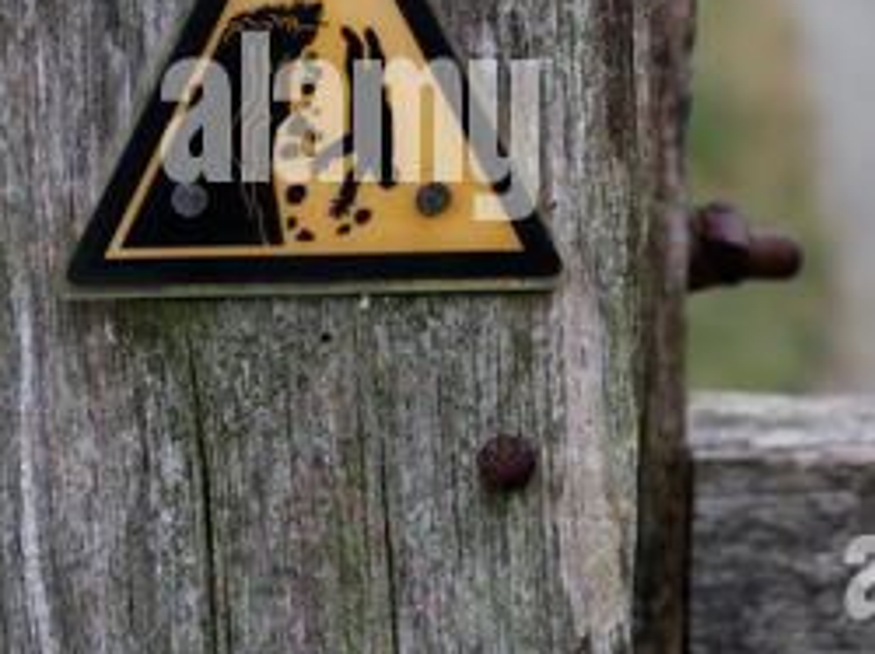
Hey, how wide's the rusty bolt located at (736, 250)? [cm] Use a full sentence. The width of the rusty bolt located at (736, 250) is 1.9 centimetres.
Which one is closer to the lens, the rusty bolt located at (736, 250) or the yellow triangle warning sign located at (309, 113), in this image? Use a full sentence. The nearer to the camera, of the rusty bolt located at (736, 250) and the yellow triangle warning sign located at (309, 113), is the yellow triangle warning sign.
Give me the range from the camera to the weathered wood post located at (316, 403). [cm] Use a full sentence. The distance from the camera to the weathered wood post located at (316, 403) is 56.1 centimetres.
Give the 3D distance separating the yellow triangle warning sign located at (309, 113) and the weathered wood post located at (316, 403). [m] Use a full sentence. The distance of the yellow triangle warning sign located at (309, 113) from the weathered wood post located at (316, 403) is about 0.062 metres.
